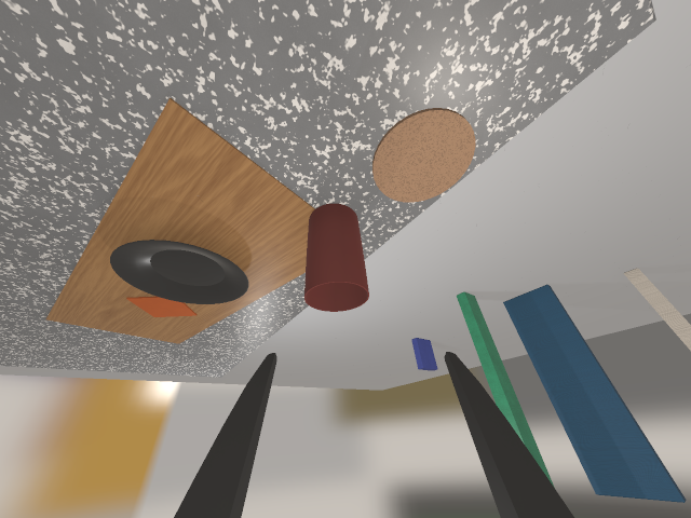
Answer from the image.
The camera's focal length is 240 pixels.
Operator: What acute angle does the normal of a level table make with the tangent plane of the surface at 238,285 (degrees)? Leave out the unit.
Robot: 68
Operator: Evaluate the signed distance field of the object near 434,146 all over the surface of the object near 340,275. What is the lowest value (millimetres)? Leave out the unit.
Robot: 39
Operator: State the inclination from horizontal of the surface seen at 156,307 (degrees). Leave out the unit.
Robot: 0
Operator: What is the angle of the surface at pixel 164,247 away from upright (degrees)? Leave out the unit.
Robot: 69
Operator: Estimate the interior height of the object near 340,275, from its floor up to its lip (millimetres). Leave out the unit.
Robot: 97
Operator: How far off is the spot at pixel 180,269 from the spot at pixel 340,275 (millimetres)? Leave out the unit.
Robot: 262
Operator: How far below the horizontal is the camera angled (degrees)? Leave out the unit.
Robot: 36
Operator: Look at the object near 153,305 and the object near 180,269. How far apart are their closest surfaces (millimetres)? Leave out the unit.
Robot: 25
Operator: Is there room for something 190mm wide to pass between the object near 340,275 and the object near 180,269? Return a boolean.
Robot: false
